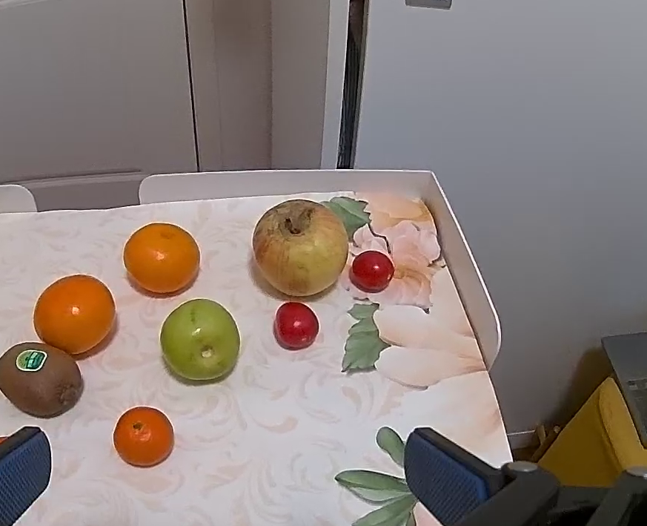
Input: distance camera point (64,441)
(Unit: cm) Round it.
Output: around 32 cm
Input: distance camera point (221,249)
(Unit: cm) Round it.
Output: around 47 cm
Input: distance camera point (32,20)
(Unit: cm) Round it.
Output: around 111 cm
